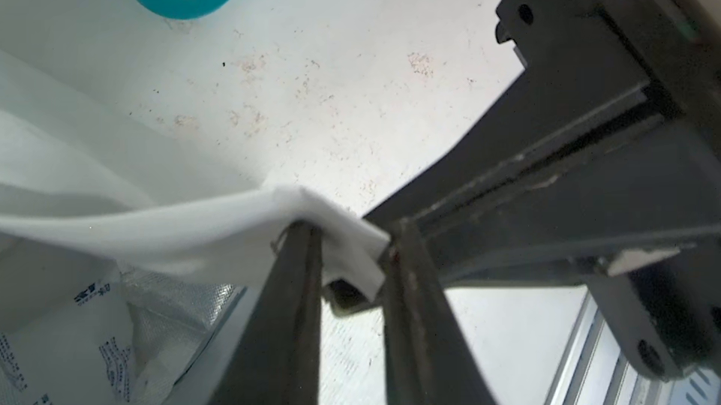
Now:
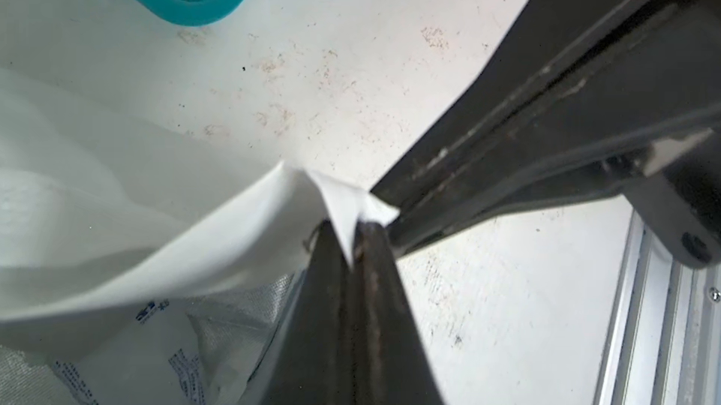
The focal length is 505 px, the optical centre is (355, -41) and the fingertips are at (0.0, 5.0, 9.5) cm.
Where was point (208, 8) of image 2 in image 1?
[192, 3]
